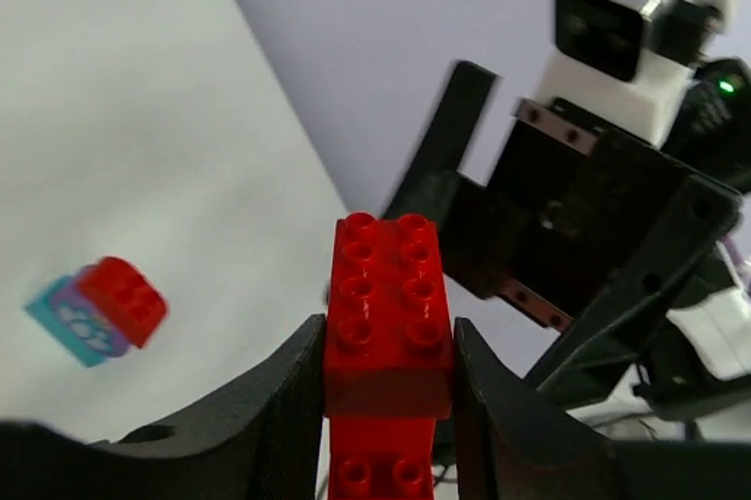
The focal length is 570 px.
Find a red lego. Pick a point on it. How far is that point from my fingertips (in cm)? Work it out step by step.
Where the fingertips would meet: at (390, 325), depth ≈ 14.9 cm
Red lego: at (113, 283), depth ≈ 38.3 cm
Ahead = object depth - fingertip depth = 38.3 - 14.9 = 23.4 cm
Right of the fingertips ≈ -19.7 cm
Down from the fingertips ≈ 0.0 cm
Distance = sqrt(ahead^2 + right^2 + down^2) = sqrt(23.4^2 + (-19.7)^2 + 0.0^2) = 30.6 cm
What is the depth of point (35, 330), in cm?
40.0
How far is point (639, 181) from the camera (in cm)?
22.6
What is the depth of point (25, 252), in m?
0.411
